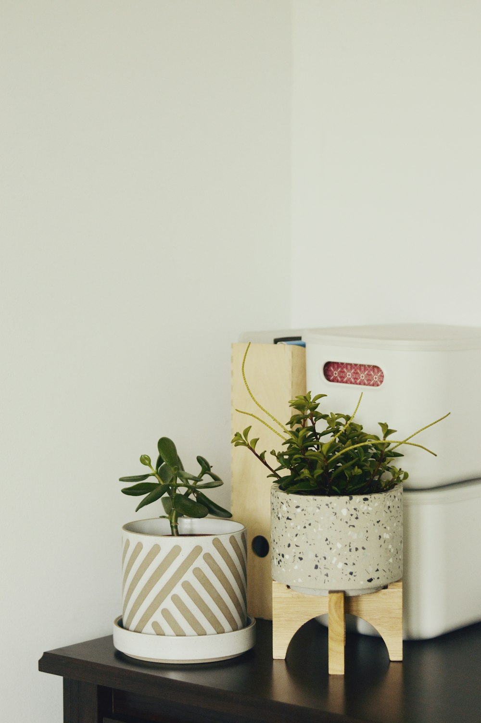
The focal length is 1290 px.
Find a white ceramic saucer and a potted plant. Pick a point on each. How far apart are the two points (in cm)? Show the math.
White ceramic saucer: at (183, 644), depth ≈ 133.4 cm
Potted plant: at (332, 499), depth ≈ 129.3 cm
Offset across the image ≈ 21.6 cm
Depth offset = 133.4 − 129.3 = 4.1 cm
Distance = √(offset across the image² + depth offset²) = √(21.6² + 4.1²) = 22.0 cm
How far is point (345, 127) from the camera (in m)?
1.748
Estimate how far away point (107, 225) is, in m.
1.520
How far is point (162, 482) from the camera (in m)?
1.388
